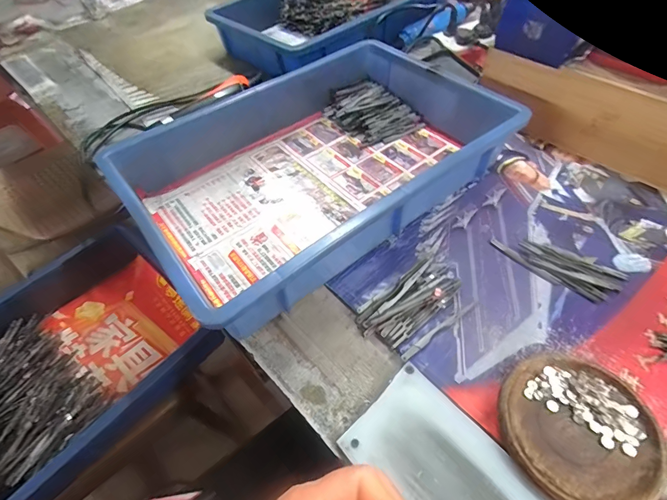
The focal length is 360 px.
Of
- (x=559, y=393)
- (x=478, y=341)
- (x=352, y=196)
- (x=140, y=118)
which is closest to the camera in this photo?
(x=559, y=393)

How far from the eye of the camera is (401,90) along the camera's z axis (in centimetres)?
56.4

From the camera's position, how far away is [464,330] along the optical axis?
0.344 metres

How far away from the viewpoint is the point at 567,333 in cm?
34.0

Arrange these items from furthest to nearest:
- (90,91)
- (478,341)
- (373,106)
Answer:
(90,91) > (373,106) > (478,341)

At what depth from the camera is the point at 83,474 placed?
452 mm

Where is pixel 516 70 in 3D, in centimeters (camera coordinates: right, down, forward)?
(24.2, -23.7, 47.7)

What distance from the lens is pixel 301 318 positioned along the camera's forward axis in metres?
0.362

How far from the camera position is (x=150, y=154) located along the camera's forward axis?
45.9 cm

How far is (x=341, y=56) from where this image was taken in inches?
21.65

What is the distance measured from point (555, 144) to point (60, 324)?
78.8 centimetres

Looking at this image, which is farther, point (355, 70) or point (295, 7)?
point (295, 7)

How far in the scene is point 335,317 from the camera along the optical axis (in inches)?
14.24

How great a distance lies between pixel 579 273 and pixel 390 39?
549mm

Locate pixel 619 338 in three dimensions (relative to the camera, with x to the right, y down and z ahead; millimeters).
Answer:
(265, 82, 334)

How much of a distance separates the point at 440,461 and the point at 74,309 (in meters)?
0.589

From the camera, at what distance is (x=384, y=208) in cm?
34.4

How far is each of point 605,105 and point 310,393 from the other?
47.4 cm

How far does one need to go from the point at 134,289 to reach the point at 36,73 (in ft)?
1.779

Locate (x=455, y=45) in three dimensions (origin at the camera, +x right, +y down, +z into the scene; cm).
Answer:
(21.9, -36.6, 64.5)

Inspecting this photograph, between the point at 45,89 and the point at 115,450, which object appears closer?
the point at 115,450

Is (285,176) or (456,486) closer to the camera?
(456,486)

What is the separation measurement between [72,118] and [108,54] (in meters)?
0.331
